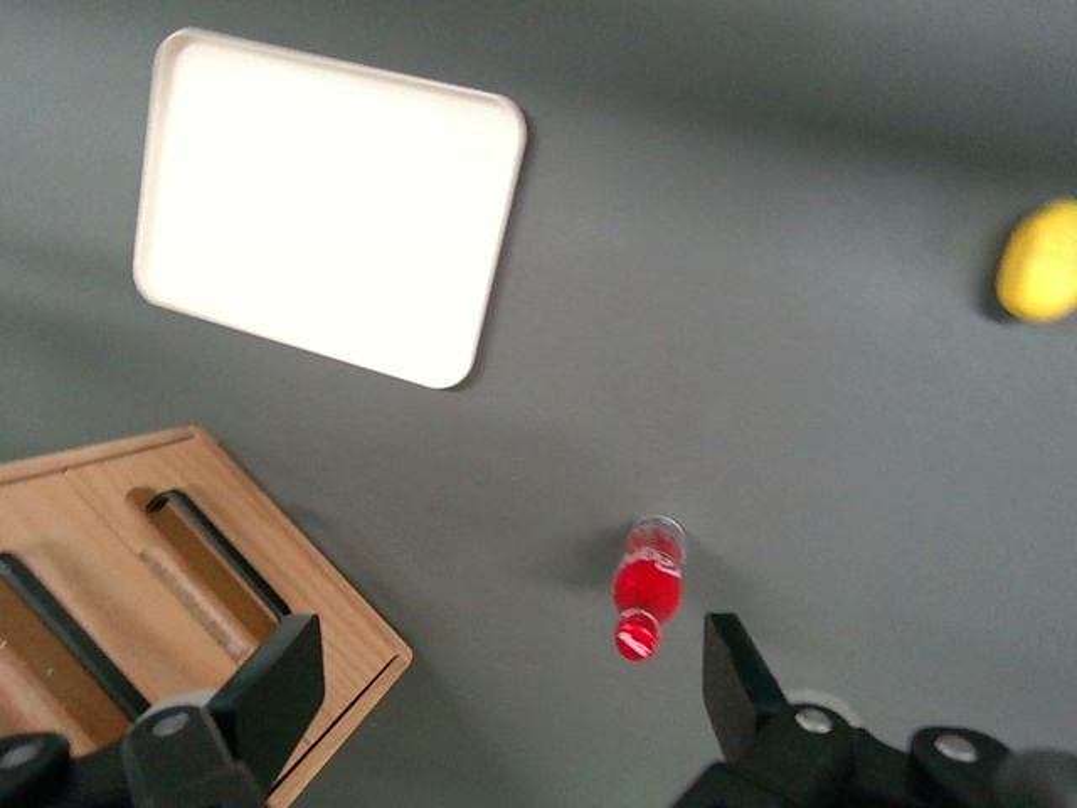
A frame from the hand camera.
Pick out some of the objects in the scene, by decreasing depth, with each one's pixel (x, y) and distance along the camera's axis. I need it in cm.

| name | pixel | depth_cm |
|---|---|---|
| white rectangular tray | [350, 212] | 62.1 |
| wooden drawer cabinet | [167, 610] | 51.9 |
| red soda bottle | [647, 586] | 48.0 |
| yellow lemon | [1037, 275] | 46.7 |

